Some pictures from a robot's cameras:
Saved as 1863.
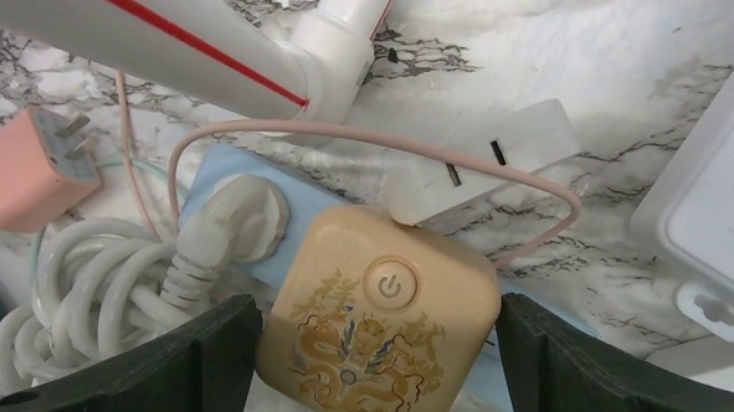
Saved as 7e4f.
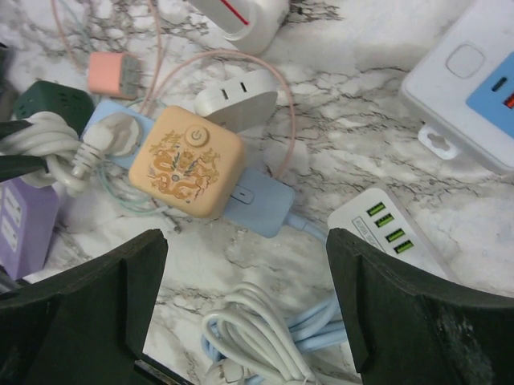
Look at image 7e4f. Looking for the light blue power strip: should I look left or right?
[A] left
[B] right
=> A
